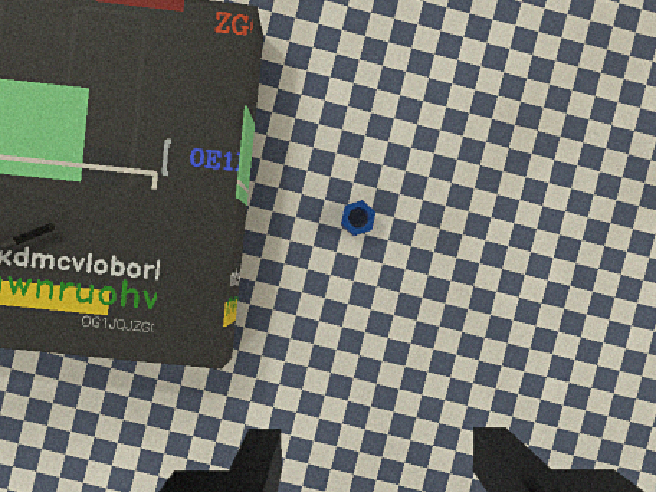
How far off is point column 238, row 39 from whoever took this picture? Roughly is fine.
About 0.16 meters
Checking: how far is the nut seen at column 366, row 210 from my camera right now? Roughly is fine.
About 0.18 meters
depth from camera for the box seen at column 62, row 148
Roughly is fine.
About 0.16 meters
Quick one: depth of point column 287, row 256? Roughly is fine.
About 0.18 meters
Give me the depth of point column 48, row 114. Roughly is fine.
About 0.16 meters
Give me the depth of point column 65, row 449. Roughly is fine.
About 0.17 meters
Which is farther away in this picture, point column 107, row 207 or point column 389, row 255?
Point column 389, row 255
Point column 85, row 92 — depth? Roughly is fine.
About 0.16 meters
